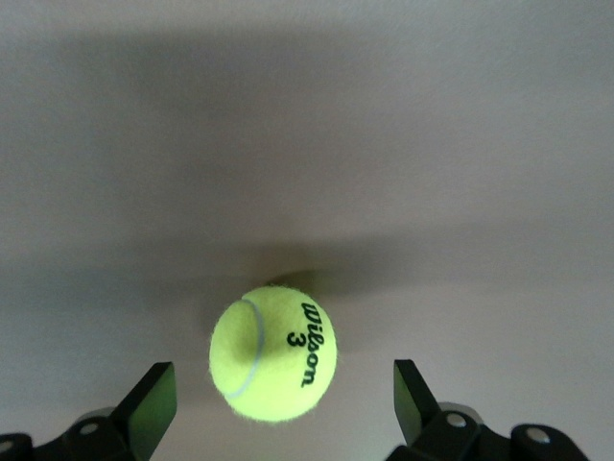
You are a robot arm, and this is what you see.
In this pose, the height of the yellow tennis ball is 6.1 cm.
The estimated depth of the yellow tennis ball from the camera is 16.9 cm.
